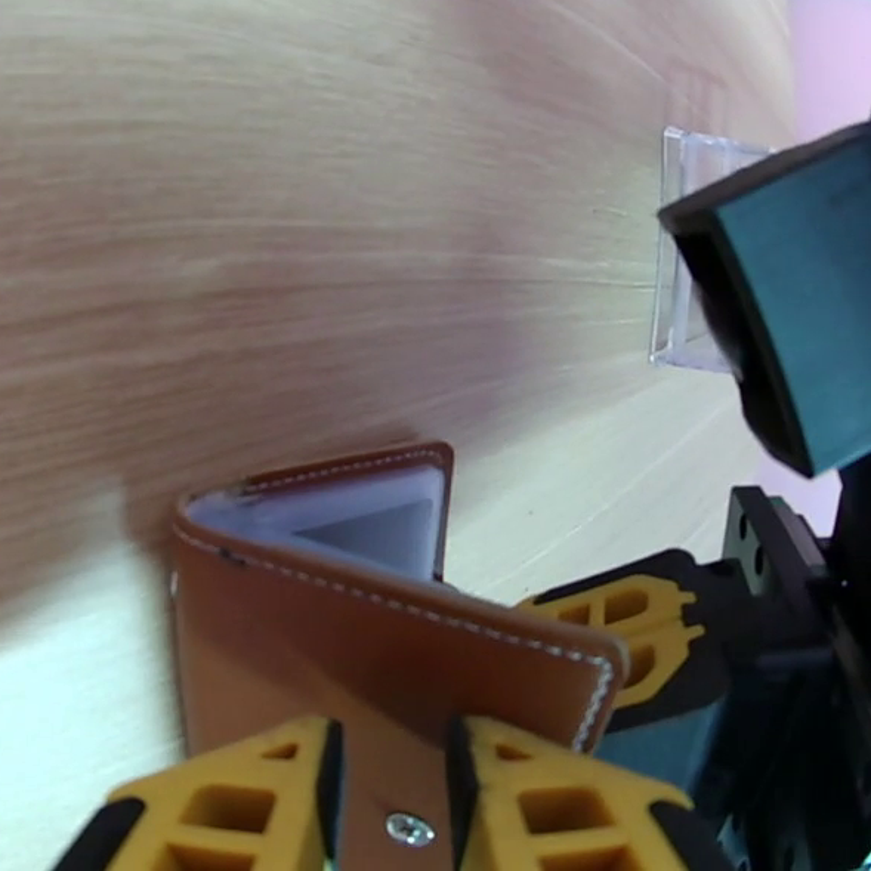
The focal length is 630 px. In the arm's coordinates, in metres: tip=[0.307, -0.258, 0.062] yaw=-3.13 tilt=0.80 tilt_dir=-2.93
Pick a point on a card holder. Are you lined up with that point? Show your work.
Card holder: pixel (380, 638)
Spot straight below the gripper: (397, 736)
Offset right in the image ≈ 0.002 m
Offset up in the image ≈ 0.016 m
Image right, in the arm's axes = (cos(yaw), sin(yaw)) = (cos(-3.13), sin(-3.13)) = (-1.000, -0.012)
Image up, in the arm's axes = (-sin(yaw), cos(yaw)) = (0.012, -1.000)
Move = offset right × image right + offset up × image up = 0.002 × (-1.000, -0.012) + 0.016 × (0.012, -1.000) = (-0.002, -0.016) m
New position = tip + move = (0.307, -0.258) + (-0.002, -0.016) = (0.305, -0.274) m
Distance to move = √((-0.002)² + (-0.016)²) = 0.016 m
Lined up (within 0.02 m)? 0.016 < 0.02, so yes
